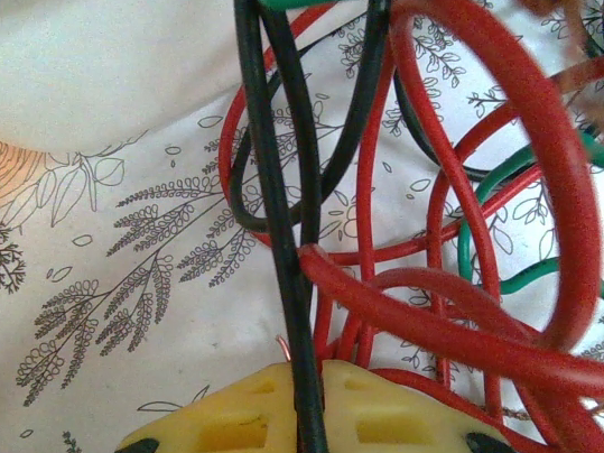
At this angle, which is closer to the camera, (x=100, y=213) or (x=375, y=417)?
(x=375, y=417)

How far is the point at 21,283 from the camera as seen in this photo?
11.7 cm

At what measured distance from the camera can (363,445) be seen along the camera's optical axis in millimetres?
61

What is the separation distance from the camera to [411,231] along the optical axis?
0.108 metres

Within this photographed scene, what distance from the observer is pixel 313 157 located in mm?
73

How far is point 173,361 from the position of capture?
10.6cm

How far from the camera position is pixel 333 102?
0.395 feet

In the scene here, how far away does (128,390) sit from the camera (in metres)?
0.106

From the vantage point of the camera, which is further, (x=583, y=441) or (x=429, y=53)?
(x=429, y=53)

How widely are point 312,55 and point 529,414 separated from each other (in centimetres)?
10.5

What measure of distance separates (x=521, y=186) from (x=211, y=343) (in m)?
0.084

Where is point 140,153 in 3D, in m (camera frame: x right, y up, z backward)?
(-0.046, 0.021, -0.123)

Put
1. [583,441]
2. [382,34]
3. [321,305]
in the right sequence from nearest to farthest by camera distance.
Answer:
[583,441]
[382,34]
[321,305]

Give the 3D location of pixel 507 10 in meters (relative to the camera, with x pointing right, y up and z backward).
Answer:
(0.058, 0.061, -0.122)

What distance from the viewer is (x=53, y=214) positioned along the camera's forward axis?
121 millimetres

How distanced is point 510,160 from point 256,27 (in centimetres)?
6.8
